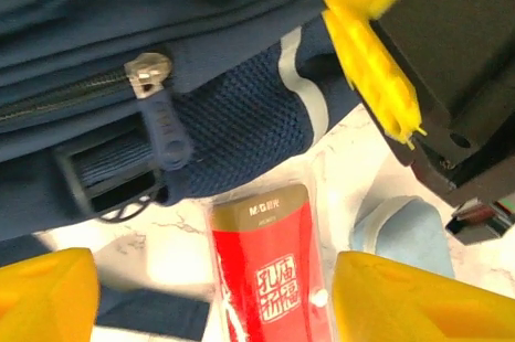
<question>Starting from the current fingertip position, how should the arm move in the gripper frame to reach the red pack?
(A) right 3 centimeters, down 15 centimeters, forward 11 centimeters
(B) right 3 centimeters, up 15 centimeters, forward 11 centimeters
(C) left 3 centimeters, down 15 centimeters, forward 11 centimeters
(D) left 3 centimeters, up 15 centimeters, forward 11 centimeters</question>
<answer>(A) right 3 centimeters, down 15 centimeters, forward 11 centimeters</answer>
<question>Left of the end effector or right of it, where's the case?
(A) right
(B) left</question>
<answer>(A) right</answer>
